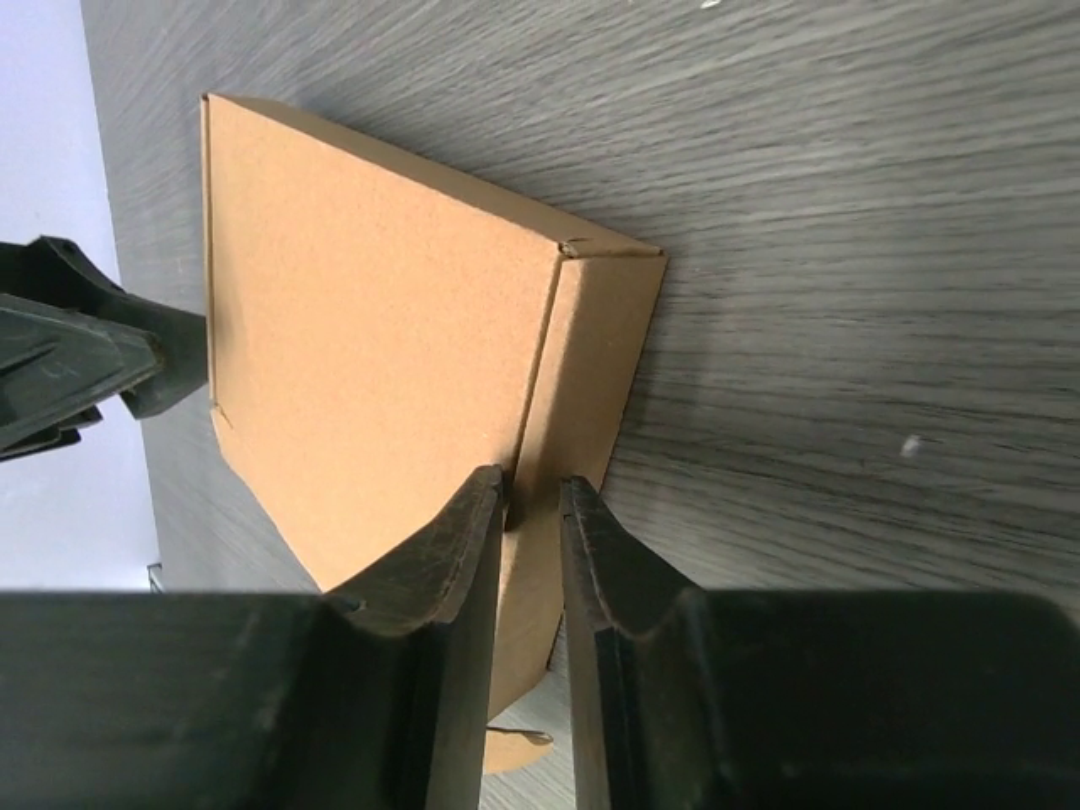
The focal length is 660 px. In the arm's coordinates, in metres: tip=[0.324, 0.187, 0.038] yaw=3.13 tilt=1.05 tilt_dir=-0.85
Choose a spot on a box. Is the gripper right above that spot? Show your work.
Box: pixel (422, 324)
Where the gripper would land: (530, 484)
Gap right in the image ~ -0.031 m
Gap up in the image ~ 0.035 m
Image right, in the arm's axes = (cos(yaw), sin(yaw)) = (cos(3.13), sin(3.13)) = (-1.000, 0.012)
Image up, in the arm's axes = (-sin(yaw), cos(yaw)) = (-0.012, -1.000)
Move = gap right * image right + gap up * image up = -0.031 * (-1.000, 0.012) + 0.035 * (-0.012, -1.000) = (0.031, -0.035) m
New position = tip + move = (0.324, 0.187) + (0.031, -0.035) = (0.355, 0.152) m
Length of the move = sqrt(0.031**2 + (-0.035)**2) = 0.047 m
Lined up (within 0.02 m)? 0.047 >= 0.02, so no
